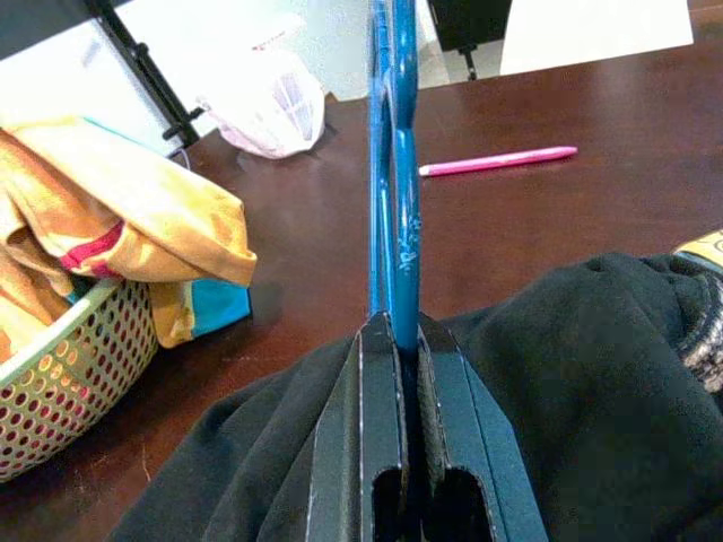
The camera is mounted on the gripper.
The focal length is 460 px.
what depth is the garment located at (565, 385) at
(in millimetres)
135 millimetres
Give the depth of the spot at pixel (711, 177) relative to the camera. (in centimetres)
30.4 centimetres
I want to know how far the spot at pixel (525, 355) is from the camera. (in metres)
0.148 metres
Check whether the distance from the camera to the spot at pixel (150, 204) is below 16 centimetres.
no
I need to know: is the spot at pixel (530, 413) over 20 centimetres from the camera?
no
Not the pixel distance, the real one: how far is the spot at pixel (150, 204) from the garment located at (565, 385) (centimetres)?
26.4 centimetres
